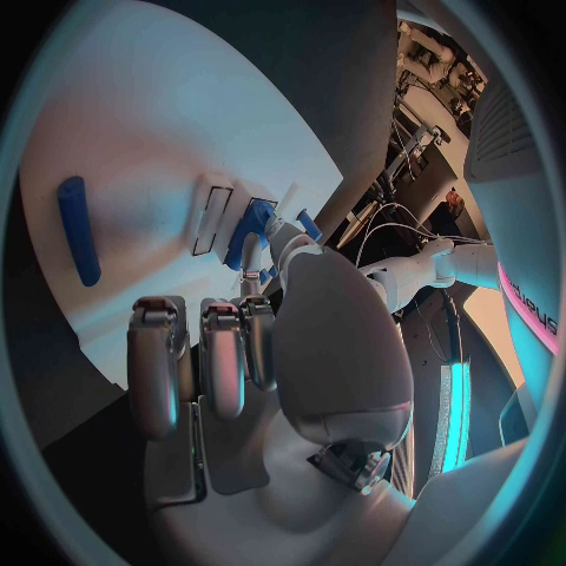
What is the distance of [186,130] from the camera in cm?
6.2

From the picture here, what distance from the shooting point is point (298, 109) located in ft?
0.330

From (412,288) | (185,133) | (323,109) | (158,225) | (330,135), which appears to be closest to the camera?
(185,133)

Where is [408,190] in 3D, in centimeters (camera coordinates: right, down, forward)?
(113.5, -64.3, 101.6)

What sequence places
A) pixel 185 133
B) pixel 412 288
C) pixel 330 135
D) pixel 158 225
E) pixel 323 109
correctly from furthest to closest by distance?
1. pixel 412 288
2. pixel 330 135
3. pixel 323 109
4. pixel 158 225
5. pixel 185 133

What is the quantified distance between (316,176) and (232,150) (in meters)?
0.143

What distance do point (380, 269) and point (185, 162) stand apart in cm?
39.9

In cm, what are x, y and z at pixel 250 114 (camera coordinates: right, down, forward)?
(-1.8, -8.7, 8.0)

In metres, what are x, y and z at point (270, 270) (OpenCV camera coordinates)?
(-0.017, -0.018, 0.314)

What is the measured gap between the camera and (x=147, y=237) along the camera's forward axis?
86mm

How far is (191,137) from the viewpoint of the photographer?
0.217 feet

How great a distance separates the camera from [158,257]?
0.343 feet

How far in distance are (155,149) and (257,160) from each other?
0.079m

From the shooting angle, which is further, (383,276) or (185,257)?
(383,276)

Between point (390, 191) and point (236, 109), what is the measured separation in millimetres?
802

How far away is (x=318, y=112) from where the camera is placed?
11.7 cm

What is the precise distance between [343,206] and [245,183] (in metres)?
0.441

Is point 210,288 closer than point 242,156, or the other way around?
point 242,156

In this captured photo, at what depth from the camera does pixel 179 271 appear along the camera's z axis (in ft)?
0.448

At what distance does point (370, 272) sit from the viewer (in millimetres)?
343

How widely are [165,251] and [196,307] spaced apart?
11.7 cm

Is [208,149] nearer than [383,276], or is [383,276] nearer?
[208,149]

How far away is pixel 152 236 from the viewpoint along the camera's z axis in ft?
0.290
